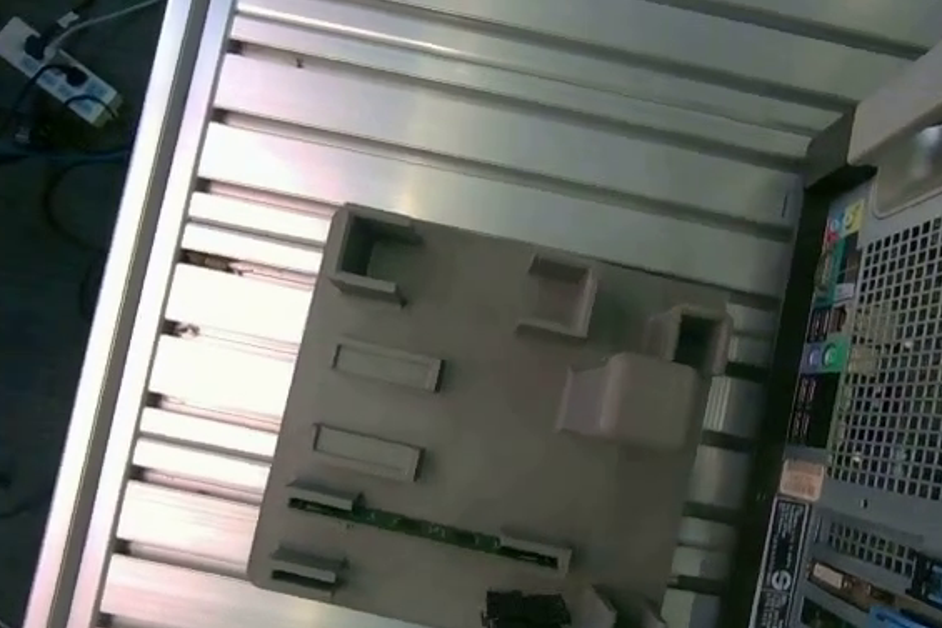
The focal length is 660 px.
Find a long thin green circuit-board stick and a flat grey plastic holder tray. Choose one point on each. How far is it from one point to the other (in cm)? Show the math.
Long thin green circuit-board stick: at (427, 532), depth ≈ 34.0 cm
Flat grey plastic holder tray: at (454, 335), depth ≈ 34.8 cm
Gap in the image plane ≈ 10.2 cm
Depth gap = 34.8 − 34.0 = 0.8 cm
Total distance = √(gap in the image plane² + depth gap²) = √(10.2² + 0.8²) = 10.2 cm
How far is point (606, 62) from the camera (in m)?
0.363
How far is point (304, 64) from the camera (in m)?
0.363
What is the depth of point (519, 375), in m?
0.347
